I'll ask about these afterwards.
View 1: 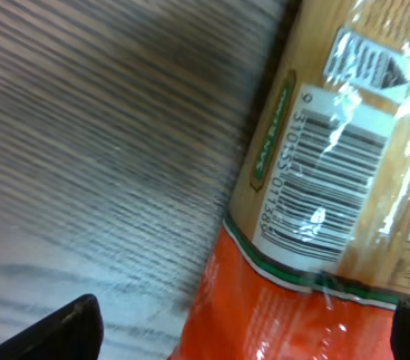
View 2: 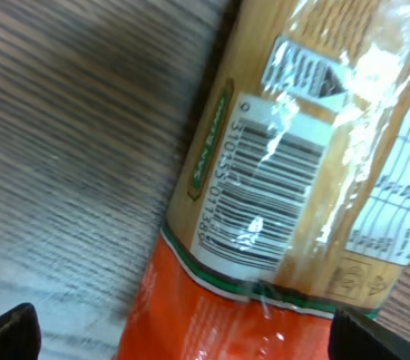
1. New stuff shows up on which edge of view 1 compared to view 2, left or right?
left
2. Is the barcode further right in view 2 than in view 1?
no
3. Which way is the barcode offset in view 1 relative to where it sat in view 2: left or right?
right
